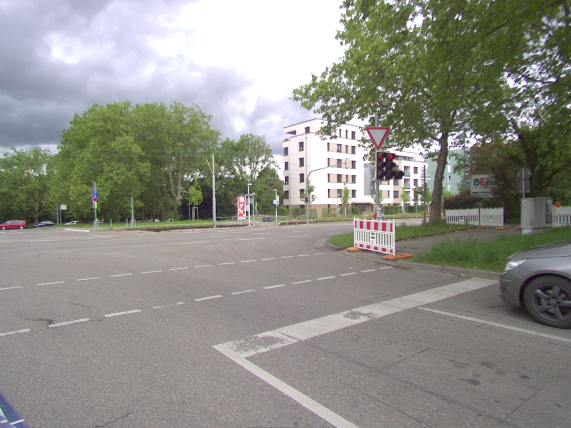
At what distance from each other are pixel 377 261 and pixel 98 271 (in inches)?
293

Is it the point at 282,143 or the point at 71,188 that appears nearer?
the point at 71,188

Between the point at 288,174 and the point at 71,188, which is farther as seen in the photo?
the point at 288,174

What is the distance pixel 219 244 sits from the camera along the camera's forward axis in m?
15.3

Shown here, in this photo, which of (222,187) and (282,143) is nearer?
(222,187)

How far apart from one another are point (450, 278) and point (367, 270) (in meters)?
1.79

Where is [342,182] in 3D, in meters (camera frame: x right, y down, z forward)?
(11.13, -6.00, 70.36)

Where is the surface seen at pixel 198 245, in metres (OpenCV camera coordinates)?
(-3.71, 1.32, 14.99)

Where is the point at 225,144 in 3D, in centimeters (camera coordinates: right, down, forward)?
(-1068, -1185, 6230)

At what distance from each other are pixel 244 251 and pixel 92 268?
16.2 feet

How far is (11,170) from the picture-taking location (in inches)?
2840

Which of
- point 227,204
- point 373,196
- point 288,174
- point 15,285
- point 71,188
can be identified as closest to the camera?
point 15,285

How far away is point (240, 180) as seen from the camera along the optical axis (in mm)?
64877

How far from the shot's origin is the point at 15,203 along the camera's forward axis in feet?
230

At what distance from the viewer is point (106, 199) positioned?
48.0 metres

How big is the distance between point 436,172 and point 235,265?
14.8 m

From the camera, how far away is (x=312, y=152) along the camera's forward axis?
6517cm

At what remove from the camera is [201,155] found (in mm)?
55597

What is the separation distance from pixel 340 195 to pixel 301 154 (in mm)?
11399

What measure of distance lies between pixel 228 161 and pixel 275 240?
146ft

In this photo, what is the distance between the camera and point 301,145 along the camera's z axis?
66006 millimetres

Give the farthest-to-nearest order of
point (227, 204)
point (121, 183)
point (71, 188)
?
point (227, 204) → point (121, 183) → point (71, 188)

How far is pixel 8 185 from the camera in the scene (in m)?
69.8
